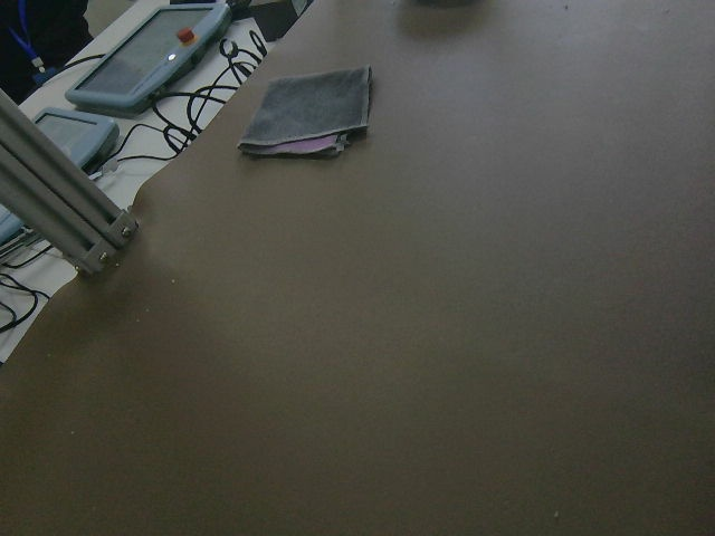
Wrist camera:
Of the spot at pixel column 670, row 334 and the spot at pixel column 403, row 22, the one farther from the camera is the spot at pixel column 403, row 22.
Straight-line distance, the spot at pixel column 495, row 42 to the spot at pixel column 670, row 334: 35.4 centimetres.
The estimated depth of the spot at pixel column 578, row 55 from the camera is 48.0 centimetres.
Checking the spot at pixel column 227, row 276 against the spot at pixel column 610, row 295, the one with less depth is the spot at pixel column 610, row 295.
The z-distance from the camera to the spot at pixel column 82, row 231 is 46.4 centimetres.
